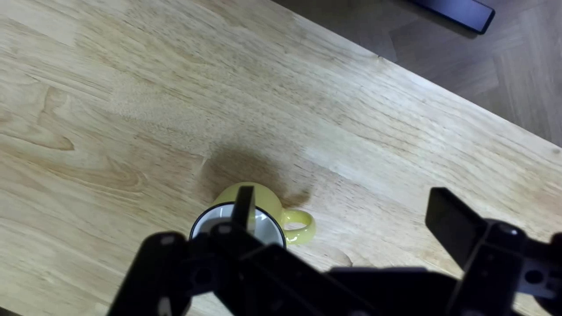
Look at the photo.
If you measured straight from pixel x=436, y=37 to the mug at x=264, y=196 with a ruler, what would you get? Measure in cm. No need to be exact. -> about 93 centimetres
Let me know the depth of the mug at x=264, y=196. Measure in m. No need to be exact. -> about 0.35 metres
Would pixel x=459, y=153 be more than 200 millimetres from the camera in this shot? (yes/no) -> yes
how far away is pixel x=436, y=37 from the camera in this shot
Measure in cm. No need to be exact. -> about 101 centimetres
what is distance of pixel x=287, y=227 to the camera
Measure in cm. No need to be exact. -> about 39 centimetres
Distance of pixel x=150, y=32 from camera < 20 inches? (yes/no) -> yes
